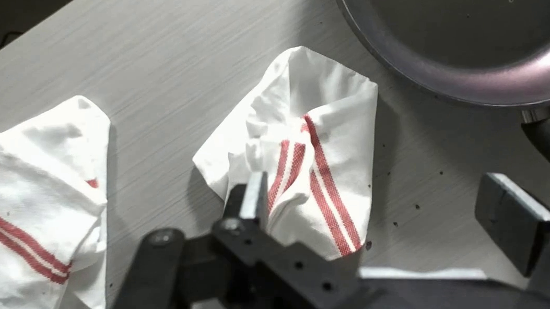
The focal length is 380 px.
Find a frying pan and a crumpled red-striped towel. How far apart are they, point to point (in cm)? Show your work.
Frying pan: pixel (476, 38), depth: about 36.5 cm
Crumpled red-striped towel: pixel (340, 153), depth: about 35.6 cm
Difference in the image plane: about 17.0 cm
Depth difference = 36.5 - 35.6 = 0.9 cm
Total distance = sqrt(difference in the image plane^2 + depth difference^2) = sqrt(17.0^2 + 0.9^2) = 17.0 cm
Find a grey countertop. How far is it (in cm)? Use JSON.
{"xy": [137, 48], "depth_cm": 37.4}
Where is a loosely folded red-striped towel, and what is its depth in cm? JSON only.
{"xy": [17, 190], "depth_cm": 36.1}
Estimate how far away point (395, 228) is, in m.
0.389
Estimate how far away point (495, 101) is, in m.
0.332
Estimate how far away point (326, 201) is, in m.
0.351
